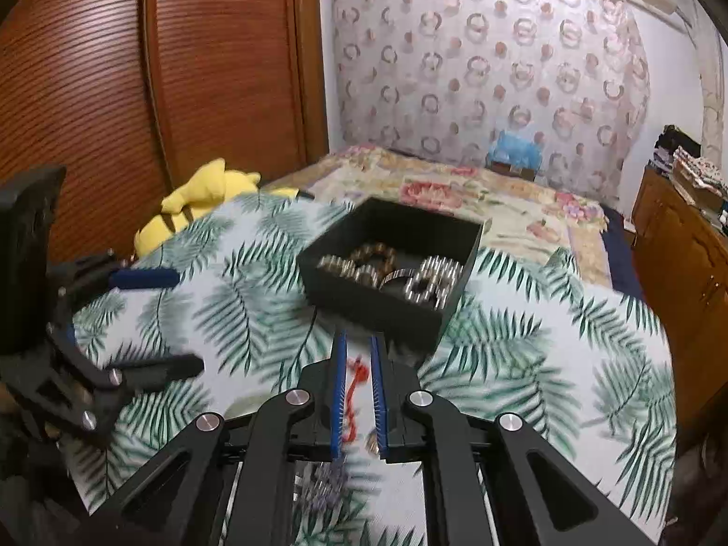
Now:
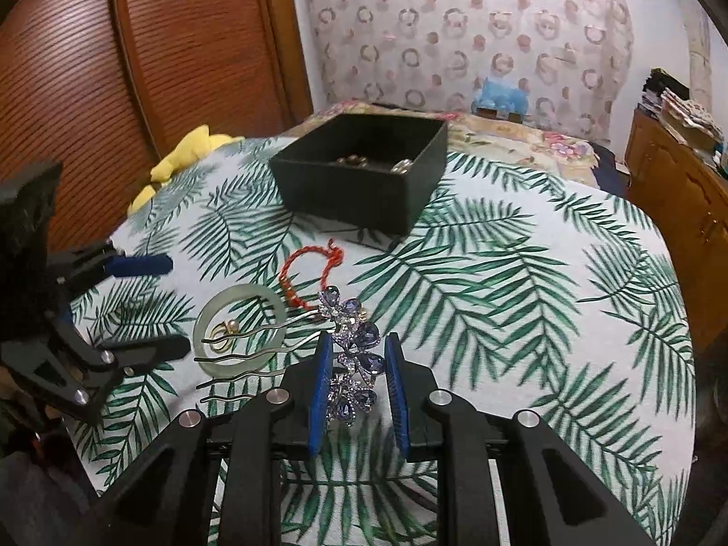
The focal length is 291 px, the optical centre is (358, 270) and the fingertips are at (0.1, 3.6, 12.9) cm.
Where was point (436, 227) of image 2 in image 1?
[461, 345]
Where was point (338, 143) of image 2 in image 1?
[366, 233]
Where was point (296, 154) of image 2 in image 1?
[323, 247]
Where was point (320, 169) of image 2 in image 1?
[350, 283]
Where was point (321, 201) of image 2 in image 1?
[348, 307]
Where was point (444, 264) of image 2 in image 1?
[466, 389]
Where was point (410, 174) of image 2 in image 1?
[445, 307]
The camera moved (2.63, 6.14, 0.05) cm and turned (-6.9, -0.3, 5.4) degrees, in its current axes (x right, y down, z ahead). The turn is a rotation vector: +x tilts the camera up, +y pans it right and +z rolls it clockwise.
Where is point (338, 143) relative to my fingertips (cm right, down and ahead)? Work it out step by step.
Match in image 1: (366, 233)
Lens distortion: too large to triangulate
Estimated depth ~ 31.1 cm
Right of the camera ~ -2.3 cm
Down from the camera ~ -14.7 cm
From the fingertips = (right, down, depth) - fingertips = (-2.3, -14.7, 31.1) - (0.1, 3.6, 12.9) = (-2.4, -18.3, 18.2) cm
If I closed now, would that point be between the fingertips? no
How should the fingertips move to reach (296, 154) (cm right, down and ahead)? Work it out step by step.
Match in image 1: (323, 247)
Lens distortion: too large to triangulate
Estimated depth ~ 26.1 cm
Right of the camera ~ -6.0 cm
Down from the camera ~ -11.3 cm
From the fingertips = (right, down, depth) - fingertips = (-6.0, -11.3, 26.1) - (0.1, 3.6, 12.9) = (-6.1, -14.9, 13.2) cm
If I closed now, would that point be between the fingertips? no
